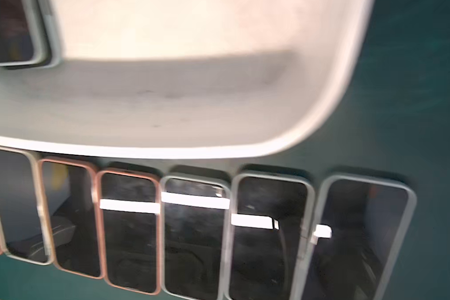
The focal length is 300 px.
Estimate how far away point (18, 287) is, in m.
0.433
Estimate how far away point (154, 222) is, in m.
0.330
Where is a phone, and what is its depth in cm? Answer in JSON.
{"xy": [128, 204], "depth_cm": 33.0}
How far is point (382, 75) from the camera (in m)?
0.232
